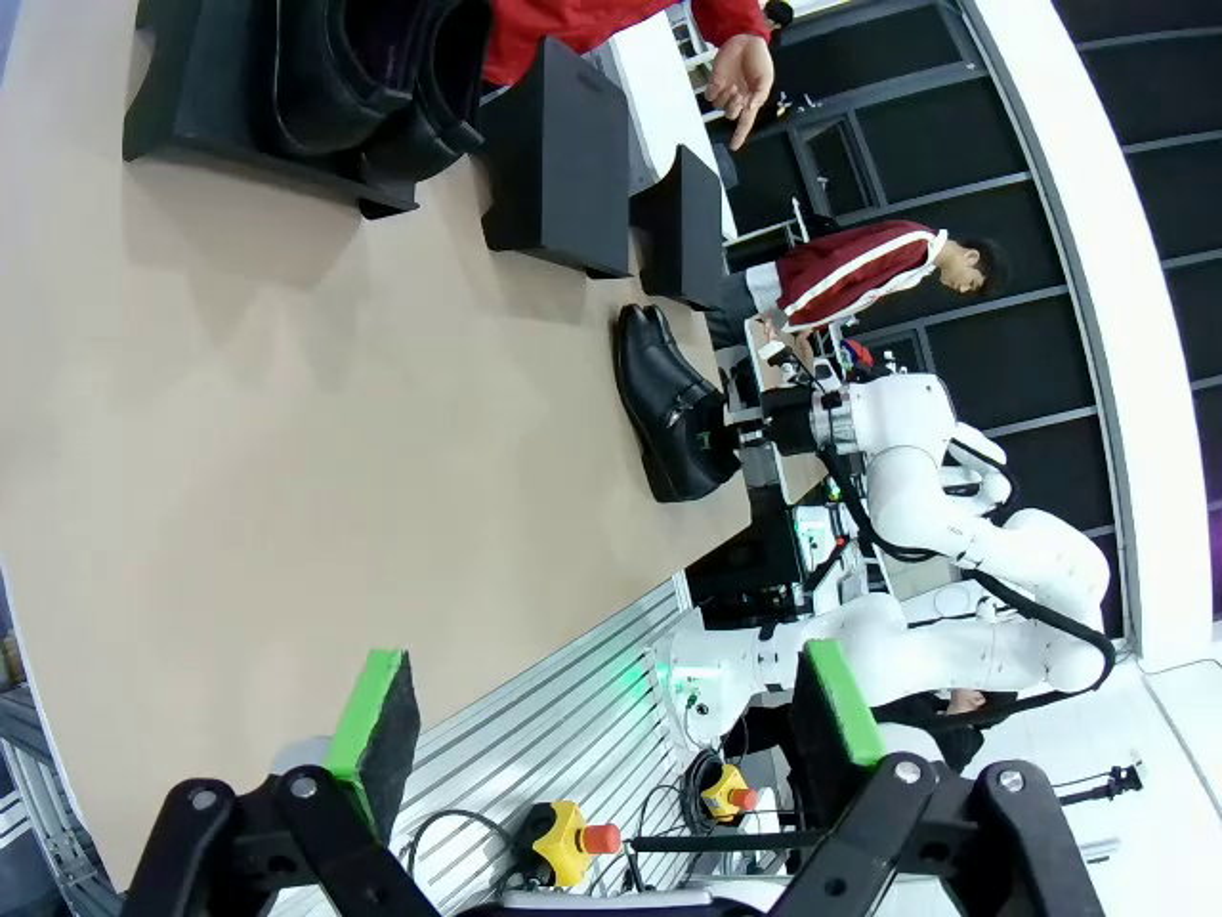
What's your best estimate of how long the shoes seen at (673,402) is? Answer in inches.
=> Best guess, 10.5 in.
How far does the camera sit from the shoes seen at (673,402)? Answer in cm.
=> Estimated at 88.1 cm.
